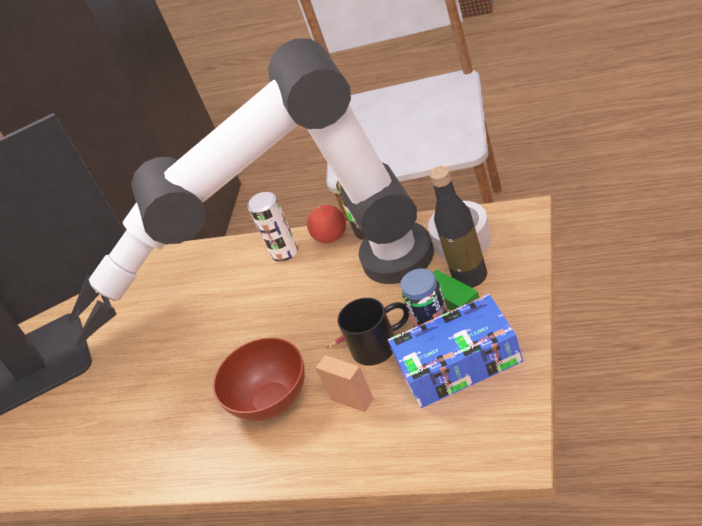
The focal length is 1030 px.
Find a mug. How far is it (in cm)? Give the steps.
Position in the image: (374, 339)
Opposite edges: (365, 365), (376, 299)
Span in pixels = sqrt((376 - 365)^2 + (365 - 299)^2) = 67 px
Physical span: about 10.7 cm
Distance from the camera = focal length * physical span / span in pixels = 1030 * 10.7 / 67 = 164.5 cm
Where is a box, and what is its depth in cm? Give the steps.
Position in the image: (345, 383)
Opposite edges: (317, 373), (370, 392)
Span in pixels = sqrt((370 - 317)^2 + (392 - 373)^2) = 56 px
Physical span: about 8.6 cm
Distance from the camera = focal length * physical span / span in pixels = 1030 * 8.6 / 56 = 158.2 cm
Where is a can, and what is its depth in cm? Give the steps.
Position in the image: (273, 226)
Opposite edges: (258, 193), (288, 259)
Span in pixels = sqrt((288 - 258)^2 + (259 - 193)^2) = 72 px
Physical span: about 13.8 cm
Distance from the camera = focal length * physical span / span in pixels = 1030 * 13.8 / 72 = 197.4 cm
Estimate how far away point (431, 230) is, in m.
1.774
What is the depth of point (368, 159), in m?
1.629
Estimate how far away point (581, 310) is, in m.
2.819
